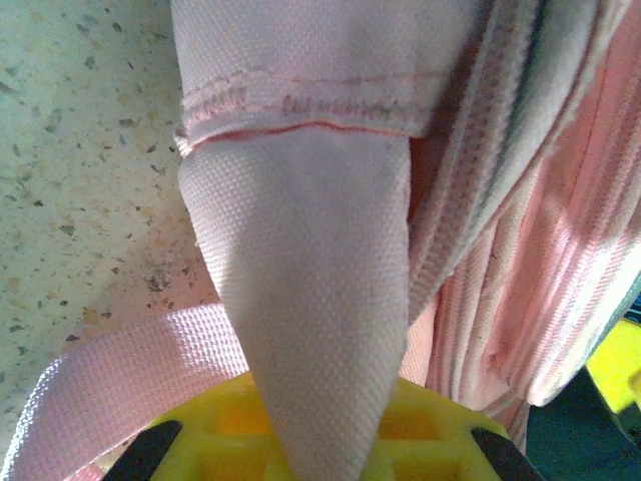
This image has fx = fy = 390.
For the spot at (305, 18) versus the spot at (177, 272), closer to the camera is the spot at (305, 18).
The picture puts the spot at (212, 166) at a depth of 62 millimetres.
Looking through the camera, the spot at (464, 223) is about 75 millimetres away.
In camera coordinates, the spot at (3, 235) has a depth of 79 millimetres.
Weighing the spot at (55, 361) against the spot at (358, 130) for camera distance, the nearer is the spot at (358, 130).
